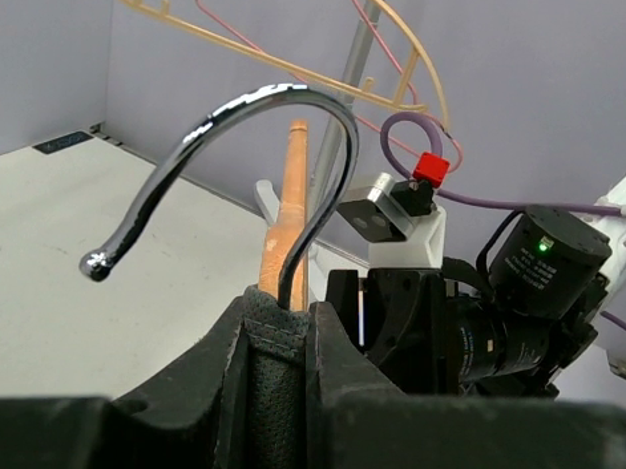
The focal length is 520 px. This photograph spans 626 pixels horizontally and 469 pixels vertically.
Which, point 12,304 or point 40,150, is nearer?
point 12,304

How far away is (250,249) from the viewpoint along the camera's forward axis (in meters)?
0.788

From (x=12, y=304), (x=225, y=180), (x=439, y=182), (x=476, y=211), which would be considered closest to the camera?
(x=439, y=182)

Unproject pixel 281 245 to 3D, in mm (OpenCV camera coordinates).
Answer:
(-8, 3, 138)

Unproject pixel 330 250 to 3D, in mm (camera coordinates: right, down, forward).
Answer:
(29, 27, 884)

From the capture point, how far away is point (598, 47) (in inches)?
25.96

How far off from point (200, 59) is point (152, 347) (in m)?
0.509

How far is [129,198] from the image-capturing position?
80.9cm

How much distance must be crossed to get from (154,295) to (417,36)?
1.637 feet

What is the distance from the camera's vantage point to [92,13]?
85.8 cm

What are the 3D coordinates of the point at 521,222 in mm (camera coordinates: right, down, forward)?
(129, -7, 324)

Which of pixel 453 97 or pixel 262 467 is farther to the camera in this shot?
pixel 453 97

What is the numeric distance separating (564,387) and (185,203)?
0.627m

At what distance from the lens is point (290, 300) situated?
12.2cm

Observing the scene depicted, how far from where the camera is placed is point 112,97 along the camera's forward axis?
97.1cm

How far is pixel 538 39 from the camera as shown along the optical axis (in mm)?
680

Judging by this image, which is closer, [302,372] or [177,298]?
[302,372]

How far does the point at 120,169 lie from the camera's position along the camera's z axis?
0.869 metres

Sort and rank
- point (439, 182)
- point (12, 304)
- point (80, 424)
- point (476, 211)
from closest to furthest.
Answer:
point (80, 424) < point (439, 182) < point (12, 304) < point (476, 211)

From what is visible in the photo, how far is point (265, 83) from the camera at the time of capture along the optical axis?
0.846 meters

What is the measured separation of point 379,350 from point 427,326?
0.094 ft

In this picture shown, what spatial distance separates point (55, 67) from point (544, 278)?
2.674 ft

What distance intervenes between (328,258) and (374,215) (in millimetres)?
508
